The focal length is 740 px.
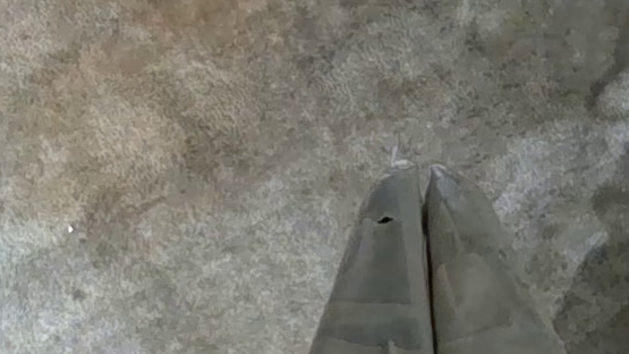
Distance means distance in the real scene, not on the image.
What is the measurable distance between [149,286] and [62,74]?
0.144 meters

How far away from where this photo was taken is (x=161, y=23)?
17.94 inches

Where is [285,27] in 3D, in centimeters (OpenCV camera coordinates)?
(-1.7, -8.8, 45.1)

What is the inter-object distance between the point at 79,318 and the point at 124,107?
5.80 inches

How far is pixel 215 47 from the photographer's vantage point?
0.456m

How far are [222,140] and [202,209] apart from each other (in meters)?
0.047

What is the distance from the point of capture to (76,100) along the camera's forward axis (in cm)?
46.9

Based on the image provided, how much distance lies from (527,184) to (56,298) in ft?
1.046

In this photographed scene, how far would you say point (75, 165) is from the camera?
47.8 cm

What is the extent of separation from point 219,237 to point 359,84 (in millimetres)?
133

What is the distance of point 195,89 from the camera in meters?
0.462

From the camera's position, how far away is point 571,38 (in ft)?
1.443

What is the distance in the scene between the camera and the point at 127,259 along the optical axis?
1.603ft

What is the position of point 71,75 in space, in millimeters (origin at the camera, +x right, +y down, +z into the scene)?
(-148, -61, 466)

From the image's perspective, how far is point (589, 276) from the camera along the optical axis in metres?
0.469

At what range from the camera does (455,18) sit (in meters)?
0.443

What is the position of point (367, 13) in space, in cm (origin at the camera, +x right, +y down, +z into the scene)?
(3.3, -9.7, 44.6)

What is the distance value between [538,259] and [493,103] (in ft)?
0.347
